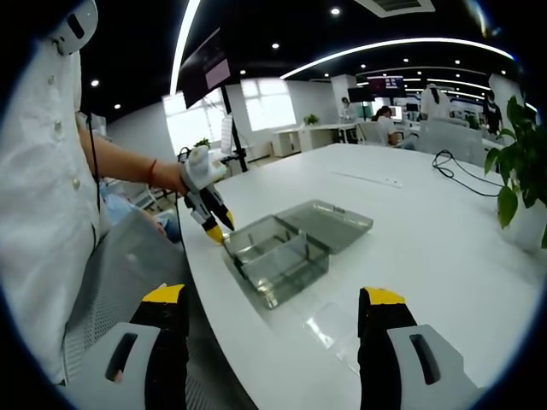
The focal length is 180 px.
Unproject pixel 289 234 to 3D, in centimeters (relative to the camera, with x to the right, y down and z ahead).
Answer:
(2.8, 4.7, 33.1)

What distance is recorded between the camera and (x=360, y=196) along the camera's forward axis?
45.3cm

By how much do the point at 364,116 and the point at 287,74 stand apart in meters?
3.315

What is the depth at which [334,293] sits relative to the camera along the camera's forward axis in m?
0.220

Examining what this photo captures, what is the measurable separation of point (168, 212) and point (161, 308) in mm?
1355

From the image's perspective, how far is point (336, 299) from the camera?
0.210m

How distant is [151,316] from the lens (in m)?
0.089

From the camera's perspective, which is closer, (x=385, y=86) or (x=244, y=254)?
(x=244, y=254)

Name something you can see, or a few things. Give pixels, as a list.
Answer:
- white shirt [43,171]

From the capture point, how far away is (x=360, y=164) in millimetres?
711

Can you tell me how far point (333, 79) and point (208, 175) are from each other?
6.557 meters

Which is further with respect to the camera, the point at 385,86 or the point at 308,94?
the point at 308,94

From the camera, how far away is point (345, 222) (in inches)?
12.87

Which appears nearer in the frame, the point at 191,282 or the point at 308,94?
the point at 191,282

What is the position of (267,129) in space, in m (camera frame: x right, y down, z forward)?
(-0.191, -2.467, 5.220)

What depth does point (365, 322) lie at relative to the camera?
0.097 metres

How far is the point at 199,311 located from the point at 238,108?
18.001ft

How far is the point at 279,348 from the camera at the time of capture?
0.539 ft
